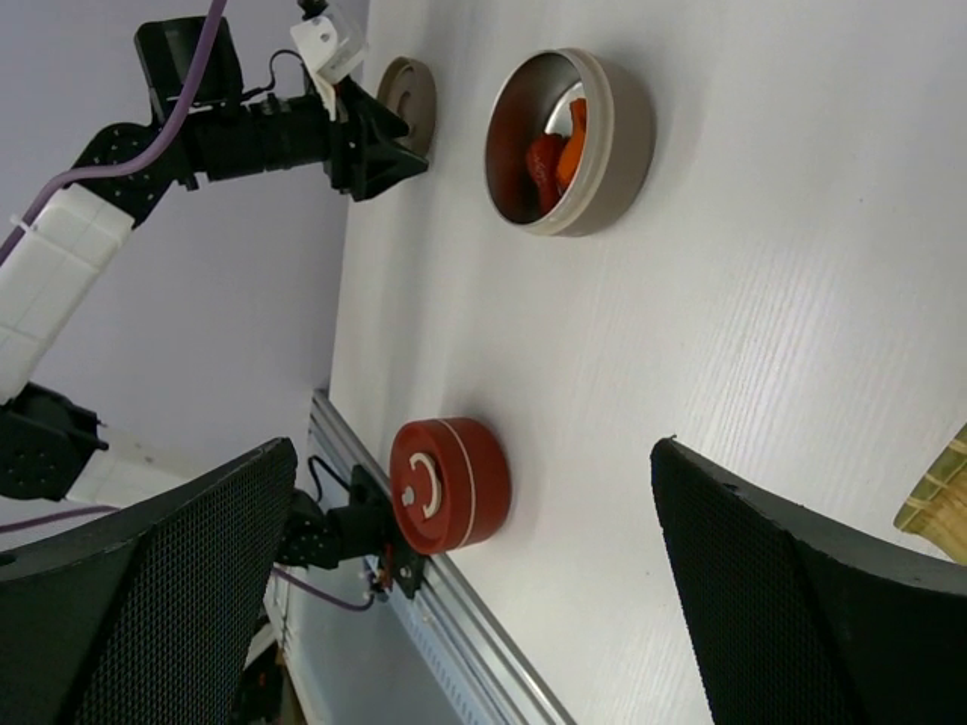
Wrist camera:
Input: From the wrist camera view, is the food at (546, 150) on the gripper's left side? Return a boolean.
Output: False
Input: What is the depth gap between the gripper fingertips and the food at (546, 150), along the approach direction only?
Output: 0.30 meters forward.
